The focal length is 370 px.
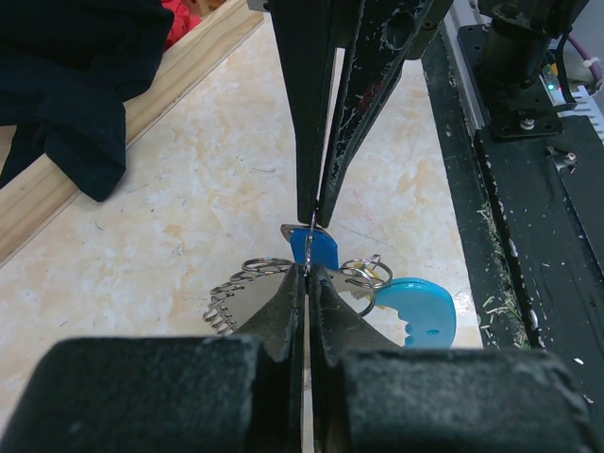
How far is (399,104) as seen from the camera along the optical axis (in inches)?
16.86

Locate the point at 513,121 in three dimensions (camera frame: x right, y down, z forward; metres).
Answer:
(0.217, -0.111, 0.383)

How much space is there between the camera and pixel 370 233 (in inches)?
13.59

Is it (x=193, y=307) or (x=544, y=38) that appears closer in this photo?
(x=193, y=307)

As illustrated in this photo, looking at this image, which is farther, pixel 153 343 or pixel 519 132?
pixel 519 132

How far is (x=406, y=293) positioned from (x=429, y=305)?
0.57 inches

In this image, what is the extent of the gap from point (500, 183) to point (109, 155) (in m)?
0.39

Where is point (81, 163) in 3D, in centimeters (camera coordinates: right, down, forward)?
(-23.0, -6.5, 37.3)

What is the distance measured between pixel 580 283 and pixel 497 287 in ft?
0.20

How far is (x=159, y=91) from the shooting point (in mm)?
439

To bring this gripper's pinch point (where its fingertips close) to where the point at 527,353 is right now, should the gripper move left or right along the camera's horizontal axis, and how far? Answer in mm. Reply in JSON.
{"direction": "right", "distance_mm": 19}

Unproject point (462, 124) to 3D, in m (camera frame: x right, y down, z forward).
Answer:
(0.179, -0.118, 0.421)

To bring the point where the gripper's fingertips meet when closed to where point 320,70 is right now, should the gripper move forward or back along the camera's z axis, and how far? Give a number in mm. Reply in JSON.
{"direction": "back", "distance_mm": 39}

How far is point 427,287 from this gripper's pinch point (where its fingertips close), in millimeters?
51

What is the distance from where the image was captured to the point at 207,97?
47.1 cm

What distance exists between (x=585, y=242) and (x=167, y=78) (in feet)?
1.54

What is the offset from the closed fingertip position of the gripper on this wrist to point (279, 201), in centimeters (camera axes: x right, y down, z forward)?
(-2.8, -4.5, 22.5)

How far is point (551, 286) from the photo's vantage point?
299 mm

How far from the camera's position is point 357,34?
103mm

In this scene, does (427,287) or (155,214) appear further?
(155,214)

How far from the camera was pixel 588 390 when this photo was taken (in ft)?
0.85

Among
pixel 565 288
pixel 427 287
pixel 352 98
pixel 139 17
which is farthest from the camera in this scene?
pixel 139 17

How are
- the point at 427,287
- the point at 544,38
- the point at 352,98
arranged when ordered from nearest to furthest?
the point at 352,98 → the point at 427,287 → the point at 544,38

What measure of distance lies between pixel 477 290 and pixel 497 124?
183 millimetres

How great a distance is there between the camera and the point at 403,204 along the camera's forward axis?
14.08 inches

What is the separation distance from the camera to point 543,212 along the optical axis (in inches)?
13.06

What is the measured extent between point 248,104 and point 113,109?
0.498 ft
